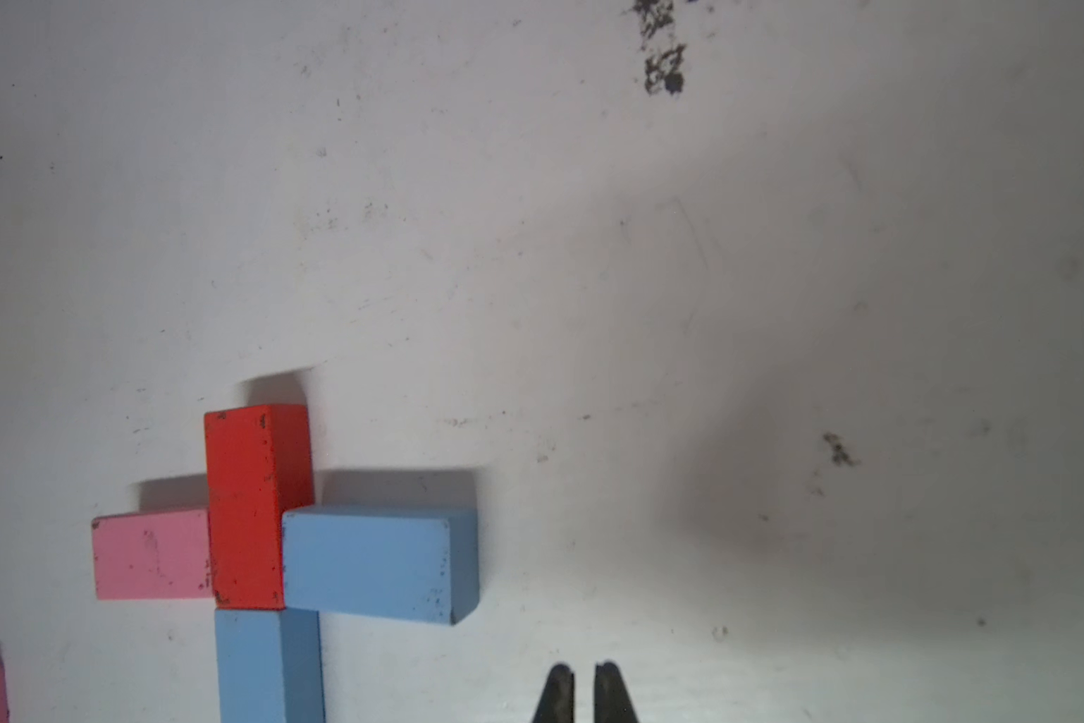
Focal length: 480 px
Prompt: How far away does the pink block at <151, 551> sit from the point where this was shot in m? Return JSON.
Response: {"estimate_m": 0.167}

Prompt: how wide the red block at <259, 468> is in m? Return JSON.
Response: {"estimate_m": 0.031}

